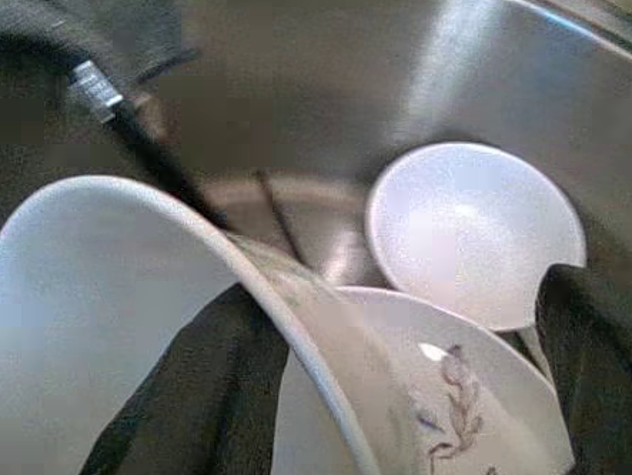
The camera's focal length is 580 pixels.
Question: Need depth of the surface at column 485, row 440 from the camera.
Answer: about 263 mm

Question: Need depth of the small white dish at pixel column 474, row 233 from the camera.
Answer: about 337 mm

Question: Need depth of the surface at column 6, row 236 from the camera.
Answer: about 109 mm

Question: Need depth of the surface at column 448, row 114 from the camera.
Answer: about 352 mm

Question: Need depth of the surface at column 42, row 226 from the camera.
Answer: about 107 mm

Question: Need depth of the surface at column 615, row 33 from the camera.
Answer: about 307 mm

